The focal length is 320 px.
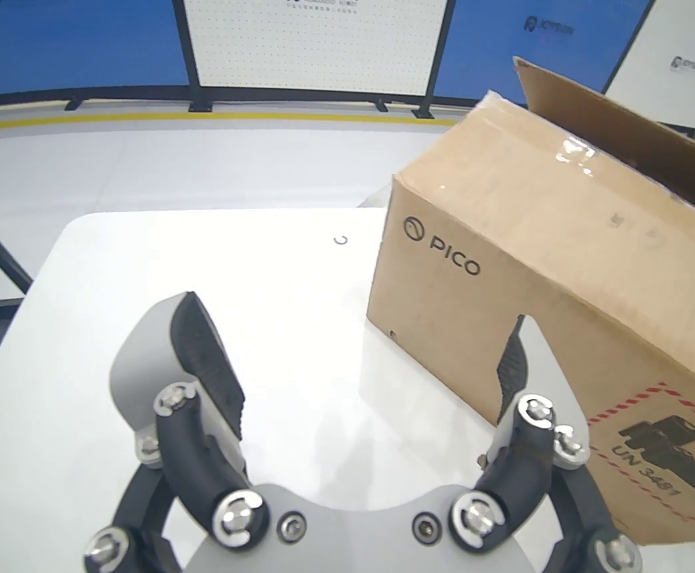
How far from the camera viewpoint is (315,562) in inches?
2.03

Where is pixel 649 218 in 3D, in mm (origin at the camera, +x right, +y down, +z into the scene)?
(193, -44, 191)

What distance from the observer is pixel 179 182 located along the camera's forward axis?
152.5 centimetres

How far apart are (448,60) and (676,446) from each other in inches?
98.76

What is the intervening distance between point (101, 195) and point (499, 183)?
171.1 cm

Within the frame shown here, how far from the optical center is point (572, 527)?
6.7 centimetres

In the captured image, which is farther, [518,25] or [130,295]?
[518,25]

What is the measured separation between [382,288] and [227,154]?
173.5 centimetres

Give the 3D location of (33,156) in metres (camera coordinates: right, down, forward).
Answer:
(-1.541, -0.637, 1.552)

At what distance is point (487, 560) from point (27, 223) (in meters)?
1.795

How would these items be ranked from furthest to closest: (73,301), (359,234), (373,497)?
(359,234), (73,301), (373,497)

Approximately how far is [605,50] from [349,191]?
2.214 meters

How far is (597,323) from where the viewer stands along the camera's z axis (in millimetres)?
161

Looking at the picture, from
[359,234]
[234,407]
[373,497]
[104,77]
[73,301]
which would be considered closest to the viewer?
[234,407]

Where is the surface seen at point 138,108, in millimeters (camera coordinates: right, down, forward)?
(-1263, -1078, 1957)

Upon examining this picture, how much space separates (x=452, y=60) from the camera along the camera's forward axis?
2071 millimetres

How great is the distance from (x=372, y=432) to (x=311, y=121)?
7.085 ft

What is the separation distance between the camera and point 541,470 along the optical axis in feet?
0.218

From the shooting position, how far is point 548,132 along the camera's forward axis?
0.235 m

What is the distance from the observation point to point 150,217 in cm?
41.5

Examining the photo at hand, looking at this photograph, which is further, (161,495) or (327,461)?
(327,461)

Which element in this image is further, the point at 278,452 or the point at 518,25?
the point at 518,25

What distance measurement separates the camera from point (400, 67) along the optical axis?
207.2 centimetres
